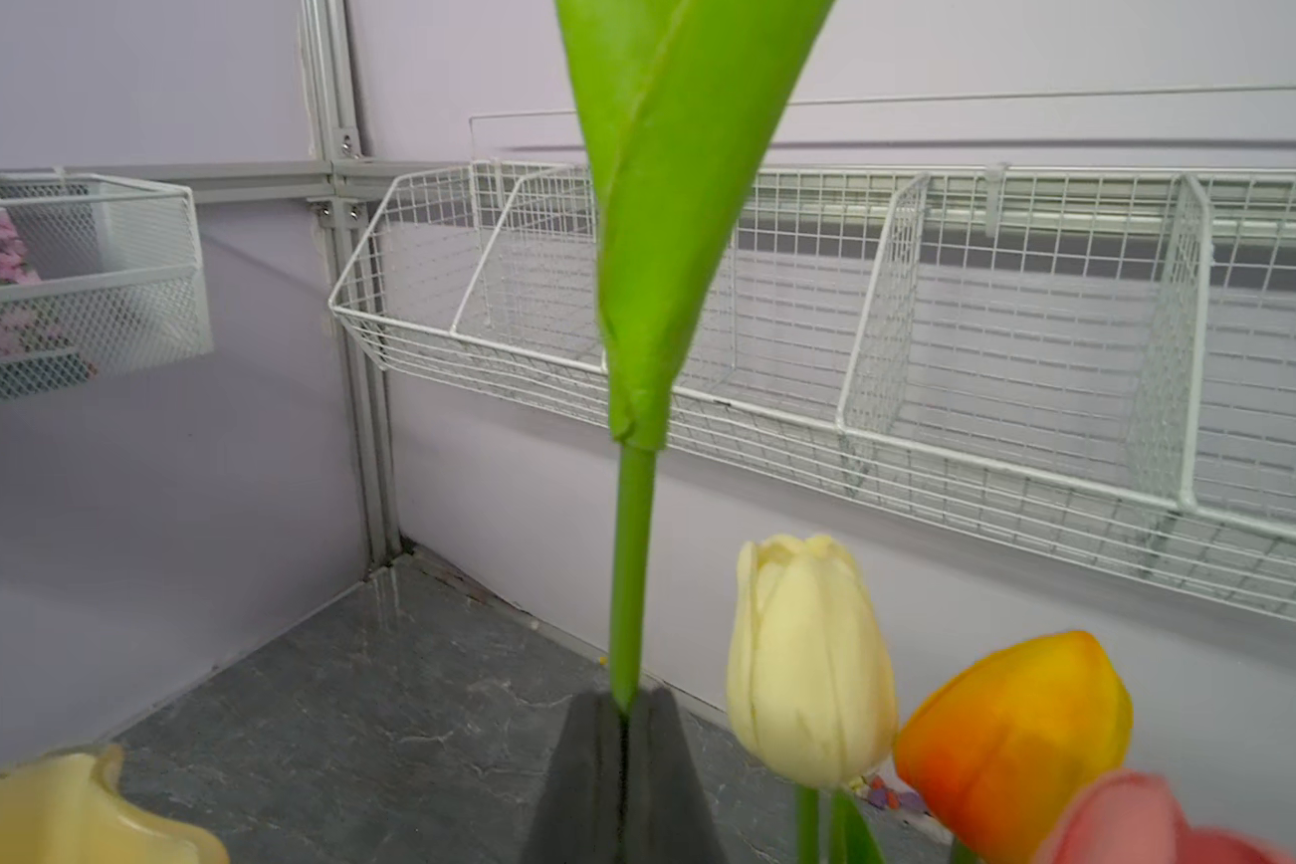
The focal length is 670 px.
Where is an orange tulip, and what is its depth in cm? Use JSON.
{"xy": [1022, 729], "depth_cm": 12.2}
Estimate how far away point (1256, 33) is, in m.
0.277
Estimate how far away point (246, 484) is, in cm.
61.1
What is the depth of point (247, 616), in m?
0.627
